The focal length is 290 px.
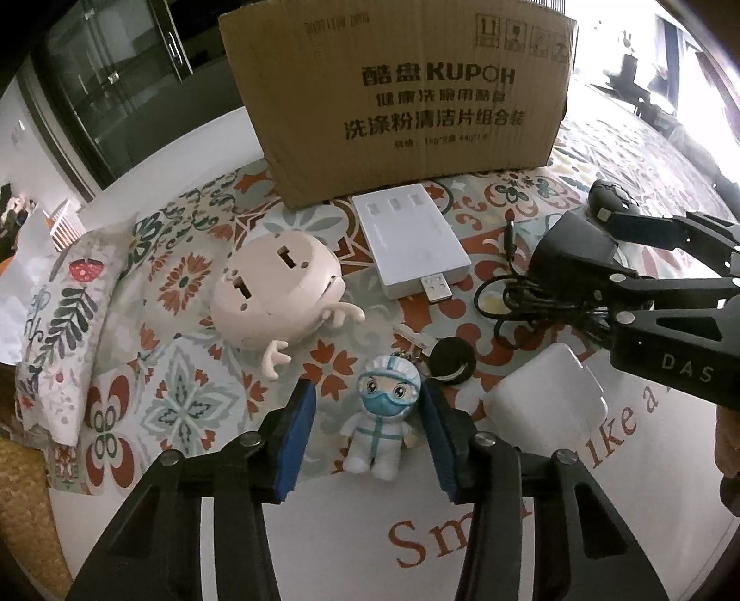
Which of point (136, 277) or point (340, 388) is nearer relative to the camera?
point (340, 388)

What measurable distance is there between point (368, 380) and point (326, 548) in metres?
0.084

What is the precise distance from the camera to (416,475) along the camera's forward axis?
109mm

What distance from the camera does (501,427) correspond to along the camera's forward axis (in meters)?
0.102

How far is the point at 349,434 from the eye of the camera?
0.373 feet

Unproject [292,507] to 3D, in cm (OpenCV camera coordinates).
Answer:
(-3.4, 8.9, 10.7)

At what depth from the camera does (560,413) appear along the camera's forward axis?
0.086 meters

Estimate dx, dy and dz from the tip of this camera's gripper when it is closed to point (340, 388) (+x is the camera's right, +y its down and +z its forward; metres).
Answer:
(-0.012, 0.001, 0.002)

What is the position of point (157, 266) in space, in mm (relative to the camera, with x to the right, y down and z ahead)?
(-183, -43, 198)

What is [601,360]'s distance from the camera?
0.119 meters

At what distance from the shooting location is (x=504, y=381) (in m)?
0.100

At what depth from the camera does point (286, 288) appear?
120 mm

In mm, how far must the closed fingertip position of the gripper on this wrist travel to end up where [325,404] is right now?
21

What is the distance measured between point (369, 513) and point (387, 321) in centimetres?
9.6

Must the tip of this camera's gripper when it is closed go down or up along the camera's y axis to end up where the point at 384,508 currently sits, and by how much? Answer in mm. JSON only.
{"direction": "down", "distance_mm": 50}

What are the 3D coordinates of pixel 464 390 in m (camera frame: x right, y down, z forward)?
(0.046, 0.036, 0.125)

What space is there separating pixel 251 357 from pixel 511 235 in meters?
0.172

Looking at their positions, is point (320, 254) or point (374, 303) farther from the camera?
point (374, 303)

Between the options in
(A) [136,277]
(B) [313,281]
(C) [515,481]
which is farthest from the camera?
(A) [136,277]

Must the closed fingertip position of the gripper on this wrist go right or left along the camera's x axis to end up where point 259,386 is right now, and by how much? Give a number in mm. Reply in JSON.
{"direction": "left", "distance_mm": 56}

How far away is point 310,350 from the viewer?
144 millimetres

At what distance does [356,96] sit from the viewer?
128mm

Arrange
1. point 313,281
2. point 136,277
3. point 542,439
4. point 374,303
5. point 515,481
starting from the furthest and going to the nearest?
point 136,277 → point 374,303 → point 313,281 → point 542,439 → point 515,481

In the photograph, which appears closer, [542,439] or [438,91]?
[542,439]

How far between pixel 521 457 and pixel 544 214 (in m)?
0.179

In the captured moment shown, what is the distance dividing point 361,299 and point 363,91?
0.123 metres

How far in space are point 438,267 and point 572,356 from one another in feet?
0.257
